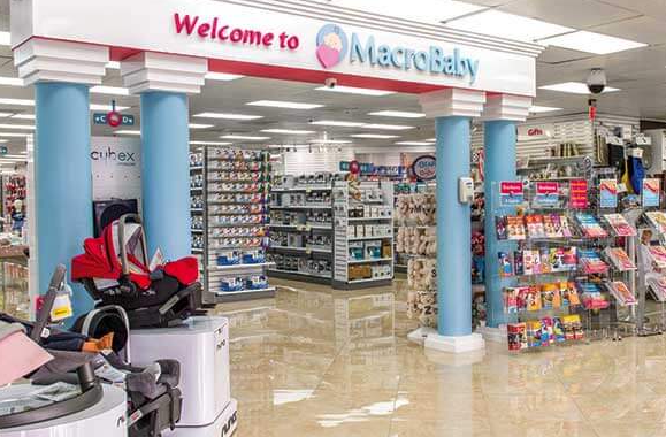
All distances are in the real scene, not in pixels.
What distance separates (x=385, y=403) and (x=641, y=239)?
4523mm

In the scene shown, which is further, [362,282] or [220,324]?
[362,282]

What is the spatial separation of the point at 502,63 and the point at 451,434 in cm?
421

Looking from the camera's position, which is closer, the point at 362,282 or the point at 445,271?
the point at 445,271

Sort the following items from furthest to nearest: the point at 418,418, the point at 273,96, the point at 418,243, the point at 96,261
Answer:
the point at 273,96 > the point at 418,243 > the point at 418,418 > the point at 96,261

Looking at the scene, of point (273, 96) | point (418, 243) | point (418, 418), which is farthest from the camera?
point (273, 96)

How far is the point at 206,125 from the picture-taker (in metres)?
15.4

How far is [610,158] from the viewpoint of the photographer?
8.38 meters

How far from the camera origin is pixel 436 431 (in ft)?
15.6

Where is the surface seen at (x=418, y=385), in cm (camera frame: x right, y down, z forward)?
(73, 144, 596)

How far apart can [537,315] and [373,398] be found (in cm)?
270

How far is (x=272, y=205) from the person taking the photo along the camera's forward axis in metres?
14.3

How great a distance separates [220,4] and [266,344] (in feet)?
12.9

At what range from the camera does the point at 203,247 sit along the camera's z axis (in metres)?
11.3

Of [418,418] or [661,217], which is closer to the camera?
[418,418]

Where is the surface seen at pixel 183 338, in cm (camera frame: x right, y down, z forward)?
(-92, 74, 426)

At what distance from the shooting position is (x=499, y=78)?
737 centimetres

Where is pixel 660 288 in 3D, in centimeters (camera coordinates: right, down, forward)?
(386, 82, 819)

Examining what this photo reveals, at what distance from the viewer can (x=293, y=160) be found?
21.0 meters

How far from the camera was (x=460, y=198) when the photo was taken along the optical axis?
7060mm

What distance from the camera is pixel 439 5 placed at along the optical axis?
247 inches

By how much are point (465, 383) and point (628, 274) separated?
11.6 ft

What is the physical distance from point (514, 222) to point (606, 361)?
1.62m
